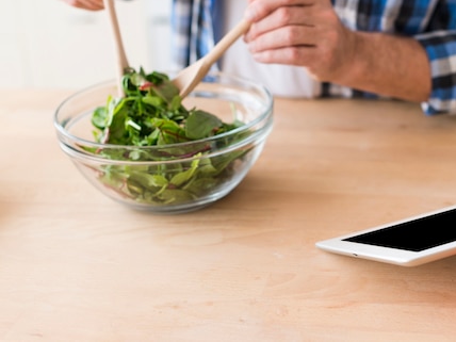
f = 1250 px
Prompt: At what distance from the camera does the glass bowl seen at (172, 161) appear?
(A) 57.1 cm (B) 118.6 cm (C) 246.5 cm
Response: B

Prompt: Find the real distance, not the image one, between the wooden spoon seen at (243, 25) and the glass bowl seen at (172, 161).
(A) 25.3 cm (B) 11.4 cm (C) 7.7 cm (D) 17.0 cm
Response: D

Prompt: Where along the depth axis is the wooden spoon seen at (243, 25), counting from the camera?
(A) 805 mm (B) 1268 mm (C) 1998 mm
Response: B

